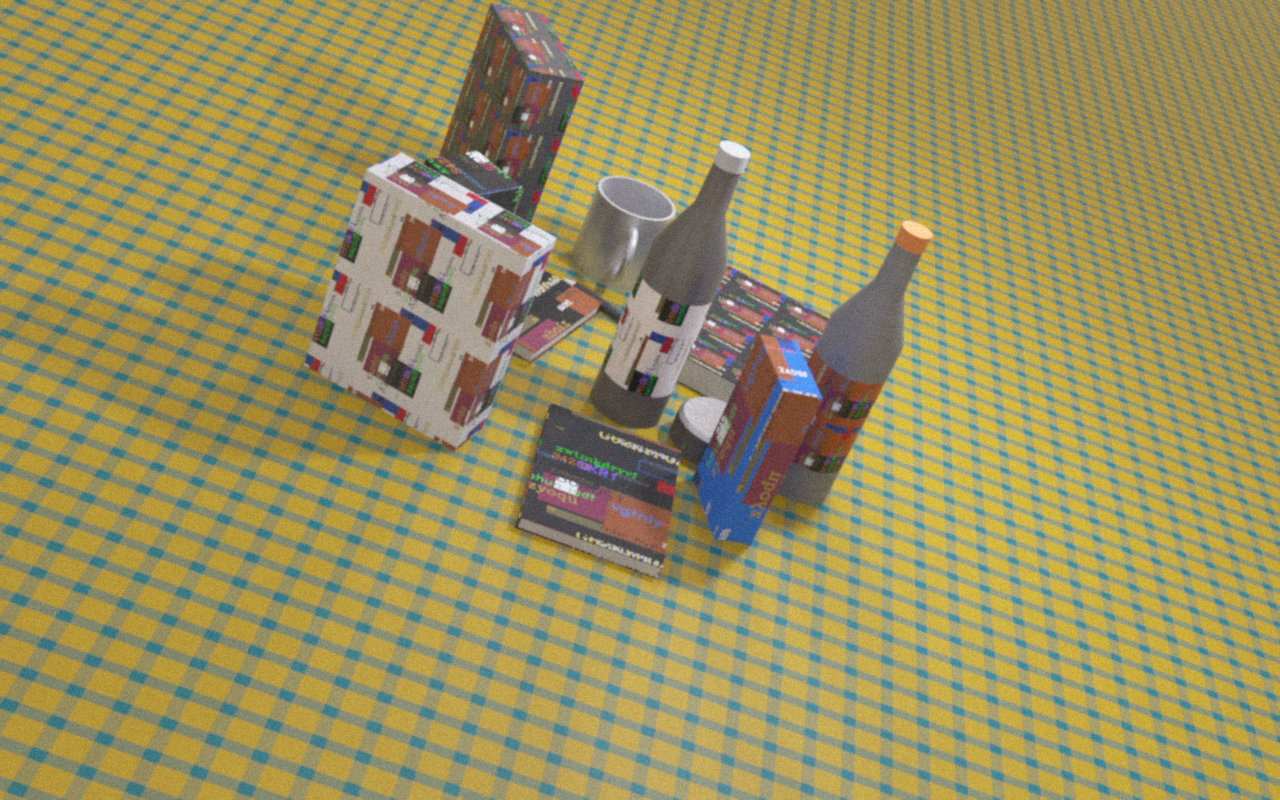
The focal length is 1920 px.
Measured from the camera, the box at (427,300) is 5.6 ft away.
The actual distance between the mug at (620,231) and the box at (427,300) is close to 1.4 ft.
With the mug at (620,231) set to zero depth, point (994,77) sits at 3.6 ft.
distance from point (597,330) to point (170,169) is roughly 1.6 ft
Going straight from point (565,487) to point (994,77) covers 5.6 ft.
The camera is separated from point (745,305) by 7.0 ft.
